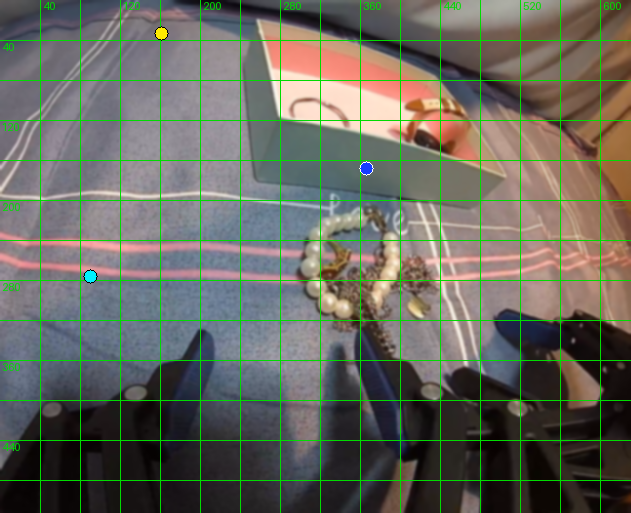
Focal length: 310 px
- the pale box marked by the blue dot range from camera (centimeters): 18.4
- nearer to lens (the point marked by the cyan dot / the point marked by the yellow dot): point marked by the cyan dot
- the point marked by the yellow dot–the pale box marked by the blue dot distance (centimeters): 27.9
